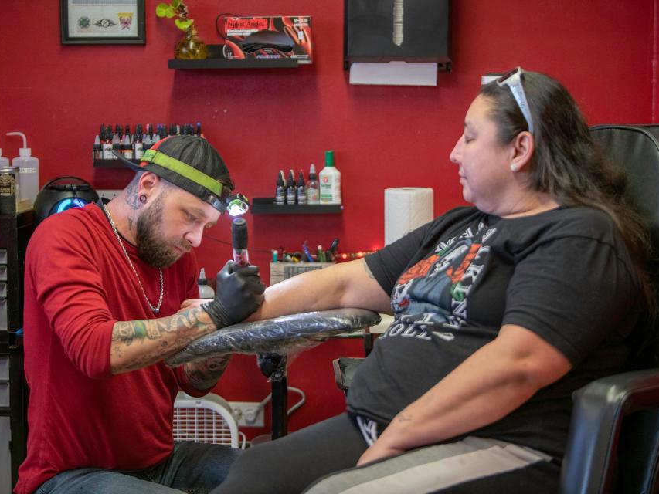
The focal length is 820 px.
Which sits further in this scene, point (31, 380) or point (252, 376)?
point (252, 376)

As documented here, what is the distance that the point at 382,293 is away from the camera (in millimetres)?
1834

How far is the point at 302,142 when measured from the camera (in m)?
3.42

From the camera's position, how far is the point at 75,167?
11.5 ft

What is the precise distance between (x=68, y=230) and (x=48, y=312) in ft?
0.66

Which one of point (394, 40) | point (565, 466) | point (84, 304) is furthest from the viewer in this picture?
point (394, 40)

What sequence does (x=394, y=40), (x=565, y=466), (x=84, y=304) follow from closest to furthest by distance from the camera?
(x=565, y=466), (x=84, y=304), (x=394, y=40)

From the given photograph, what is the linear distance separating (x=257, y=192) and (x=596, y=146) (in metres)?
2.02

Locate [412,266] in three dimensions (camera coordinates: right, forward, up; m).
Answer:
(0.17, 1.71, -0.04)

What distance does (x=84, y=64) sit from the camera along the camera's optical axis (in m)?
3.44

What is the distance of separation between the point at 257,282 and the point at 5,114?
7.21 ft

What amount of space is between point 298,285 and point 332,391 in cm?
173

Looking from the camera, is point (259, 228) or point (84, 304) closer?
point (84, 304)

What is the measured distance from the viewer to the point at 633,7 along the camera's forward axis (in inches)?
127

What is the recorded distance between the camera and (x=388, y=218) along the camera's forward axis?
3.13 m

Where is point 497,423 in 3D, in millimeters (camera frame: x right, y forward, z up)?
(284, 1383, -297)

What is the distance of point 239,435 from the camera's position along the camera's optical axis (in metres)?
3.51

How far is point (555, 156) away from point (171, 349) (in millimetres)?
844

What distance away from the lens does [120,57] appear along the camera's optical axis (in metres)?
3.42

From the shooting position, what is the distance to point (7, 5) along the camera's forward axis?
3.44 meters

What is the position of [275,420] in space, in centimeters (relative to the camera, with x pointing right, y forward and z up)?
(-11, 166, -35)

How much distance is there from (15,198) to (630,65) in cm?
241

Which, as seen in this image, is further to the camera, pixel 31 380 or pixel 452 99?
pixel 452 99
